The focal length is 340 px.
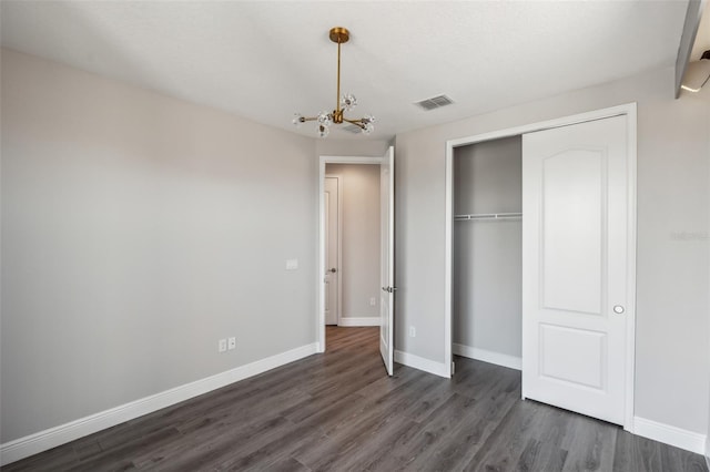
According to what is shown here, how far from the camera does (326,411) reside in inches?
111

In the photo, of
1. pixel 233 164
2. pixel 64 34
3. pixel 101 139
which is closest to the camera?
pixel 64 34

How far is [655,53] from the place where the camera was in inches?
87.4

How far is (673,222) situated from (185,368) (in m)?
4.02

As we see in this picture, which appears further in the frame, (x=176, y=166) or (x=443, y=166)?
(x=443, y=166)

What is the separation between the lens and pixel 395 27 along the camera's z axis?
1954 millimetres

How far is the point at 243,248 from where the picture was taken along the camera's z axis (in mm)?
3504

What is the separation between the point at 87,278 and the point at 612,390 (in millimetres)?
4040

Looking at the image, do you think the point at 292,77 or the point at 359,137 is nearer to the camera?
the point at 292,77

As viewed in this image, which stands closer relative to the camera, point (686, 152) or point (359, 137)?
point (686, 152)

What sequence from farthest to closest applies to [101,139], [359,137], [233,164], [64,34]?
[359,137] > [233,164] > [101,139] > [64,34]

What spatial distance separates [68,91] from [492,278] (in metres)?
4.23

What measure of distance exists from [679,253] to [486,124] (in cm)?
181

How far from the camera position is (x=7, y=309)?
2162mm

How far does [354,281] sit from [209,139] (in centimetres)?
315

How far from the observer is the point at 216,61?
93.7 inches

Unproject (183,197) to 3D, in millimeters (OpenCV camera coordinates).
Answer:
(-1536, -343, 3035)

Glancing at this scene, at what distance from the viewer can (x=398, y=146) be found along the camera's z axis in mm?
3955

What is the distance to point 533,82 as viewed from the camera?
264 centimetres

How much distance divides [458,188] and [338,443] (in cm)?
304

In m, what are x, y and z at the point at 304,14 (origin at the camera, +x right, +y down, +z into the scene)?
(-0.28, -1.21, 1.85)

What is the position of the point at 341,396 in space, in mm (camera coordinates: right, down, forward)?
(-127, 1467, 3100)

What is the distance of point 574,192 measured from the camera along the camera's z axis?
2.77 m
